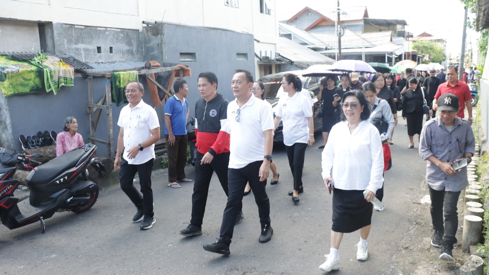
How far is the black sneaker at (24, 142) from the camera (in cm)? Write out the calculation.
Edge pixels: (21, 134), (26, 149)
Real size across the line of sight ≈ 28.5 cm
Apparent size = sqrt((26 - 21)^2 + (149 - 134)^2) = 16 px
Focal length ≈ 420 px
Distance from the camera = focal length * real size / apparent size = 420 * 28.5 / 16 = 748.1 cm
